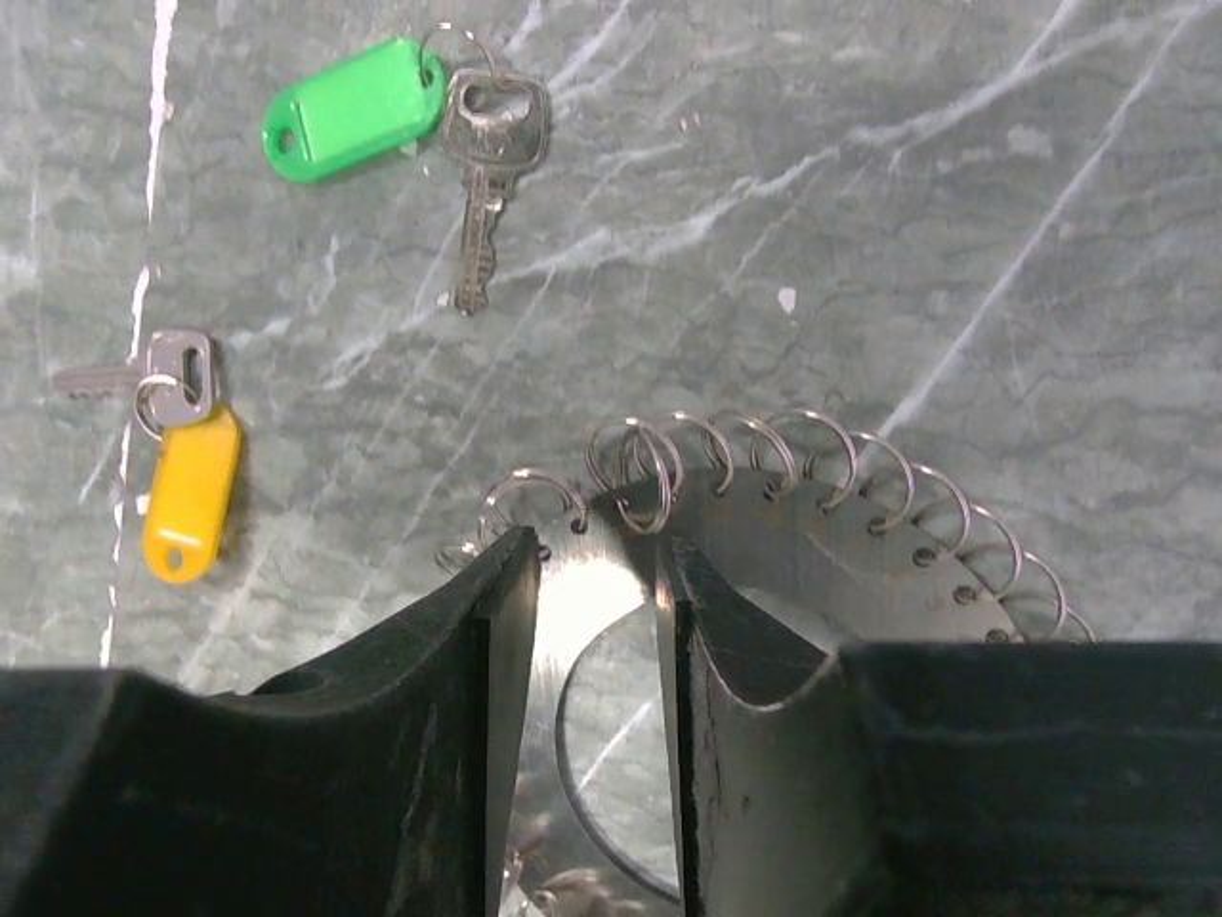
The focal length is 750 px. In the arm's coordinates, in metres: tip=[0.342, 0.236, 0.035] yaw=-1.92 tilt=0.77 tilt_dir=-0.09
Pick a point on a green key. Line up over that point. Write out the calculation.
Green key: at (379, 100)
Going straight down, the gripper lands at: (638, 510)
Offset right in the image ≈ -0.059 m
Offset up in the image ≈ 0.091 m
Image right, in the arm's axes = (cos(yaw), sin(yaw)) = (cos(-1.92), sin(-1.92)) = (-0.342, -0.940)
Image up, in the arm's axes = (-sin(yaw), cos(yaw)) = (0.940, -0.342)
Move = offset right × image right + offset up × image up = -0.059 × (-0.342, -0.940) + 0.091 × (0.940, -0.342) = (0.106, 0.024) m
Target = tip + move = (0.342, 0.236) + (0.106, 0.024) = (0.448, 0.260) m
Length of the move = √(0.106² + 0.024²) = 0.109 m
Lined up before moving (within 0.02 m)? 0.109 ≥ 0.02, so no
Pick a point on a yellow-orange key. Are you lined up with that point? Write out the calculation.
Yellow-orange key: at (197, 467)
Going straight down, the gripper lands at: (638, 510)
Offset right in the image ≈ -0.115 m
Offset up in the image ≈ 0.006 m
Image right, in the arm's axes = (cos(yaw), sin(yaw)) = (cos(-1.92), sin(-1.92)) = (-0.342, -0.940)
Image up, in the arm's axes = (-sin(yaw), cos(yaw)) = (0.940, -0.342)
Move = offset right × image right + offset up × image up = -0.115 × (-0.342, -0.940) + 0.006 × (0.940, -0.342) = (0.045, 0.106) m
Target = tip + move = (0.342, 0.236) + (0.045, 0.106) = (0.387, 0.342) m
Length of the move = √(0.045² + 0.106²) = 0.115 m
Lined up (within 0.02 m)? 0.115 ≥ 0.02, so no
